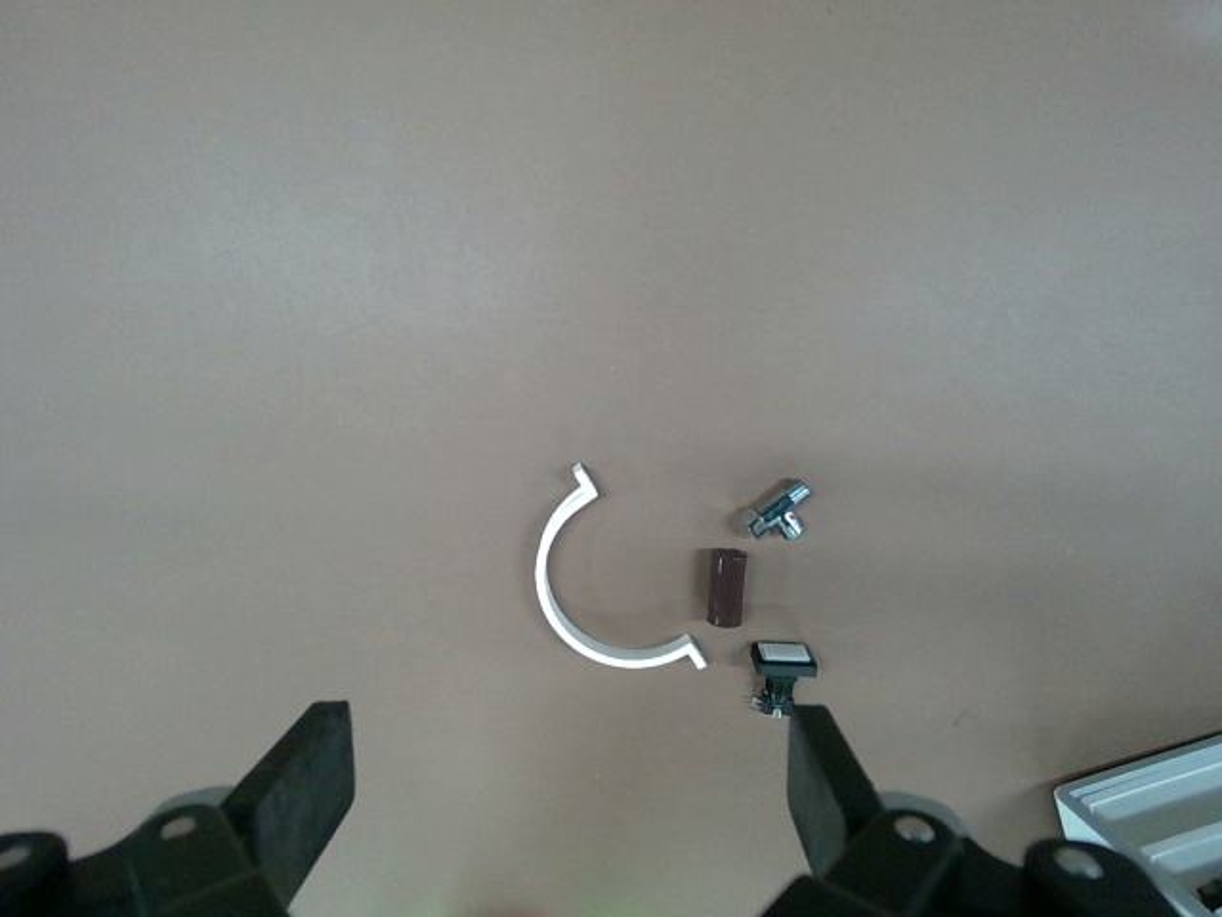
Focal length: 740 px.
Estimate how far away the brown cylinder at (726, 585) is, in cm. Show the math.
Physical span ≈ 6.5 cm
Edge pixels: (724, 627), (729, 549)
Apparent span = √((729 − 724)² + (627 − 549)²) = 78 px
Distance = focal length × physical span ÷ apparent span = 740 × 6.5 ÷ 78 = 61.7 cm
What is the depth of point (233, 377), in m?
0.58
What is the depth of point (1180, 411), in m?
0.62
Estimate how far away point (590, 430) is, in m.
0.60
